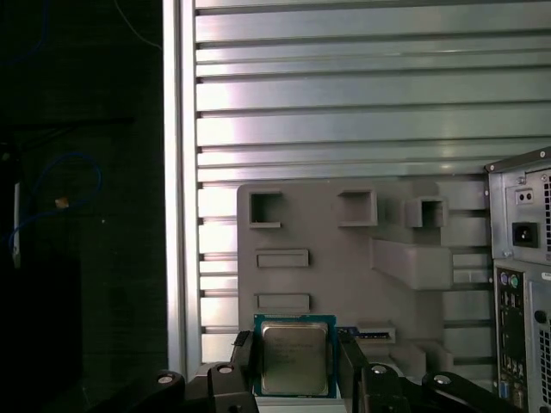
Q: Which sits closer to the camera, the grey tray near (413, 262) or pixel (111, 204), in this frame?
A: grey tray near (413, 262)
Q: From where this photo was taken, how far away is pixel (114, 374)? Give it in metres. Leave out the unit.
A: 1.215
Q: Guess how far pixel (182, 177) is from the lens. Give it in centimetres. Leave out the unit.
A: 38.2
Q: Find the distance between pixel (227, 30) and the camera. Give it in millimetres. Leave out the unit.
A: 385
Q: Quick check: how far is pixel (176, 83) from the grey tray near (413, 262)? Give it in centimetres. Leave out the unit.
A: 31.2
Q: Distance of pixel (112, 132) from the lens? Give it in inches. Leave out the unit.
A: 49.4
